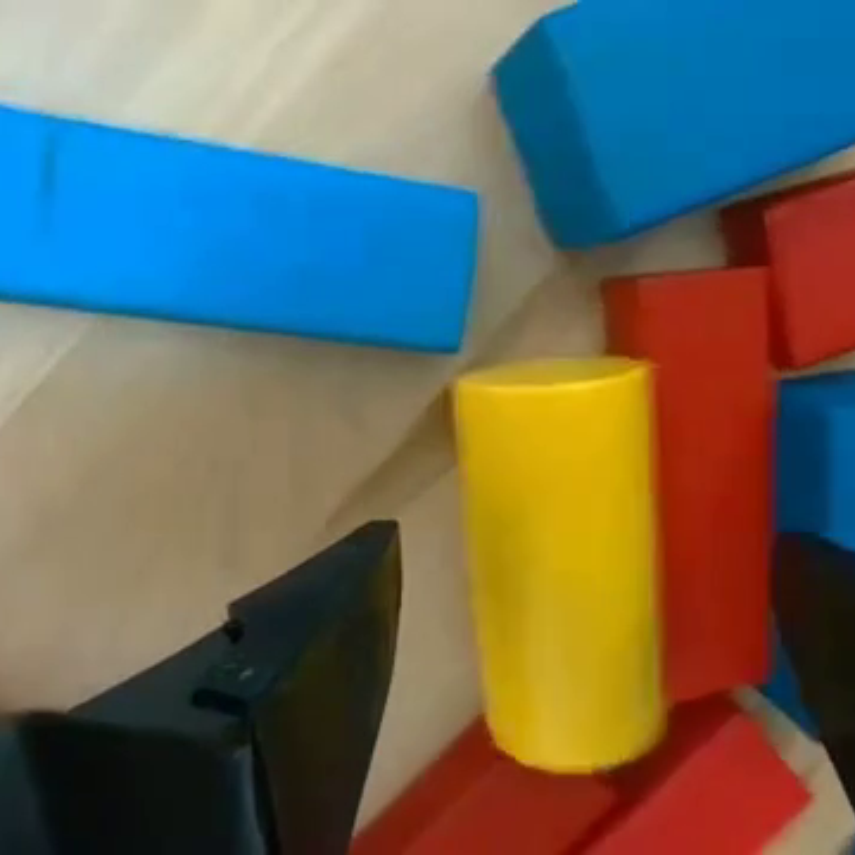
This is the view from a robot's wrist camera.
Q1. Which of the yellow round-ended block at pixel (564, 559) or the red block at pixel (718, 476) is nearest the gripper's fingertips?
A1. yellow round-ended block

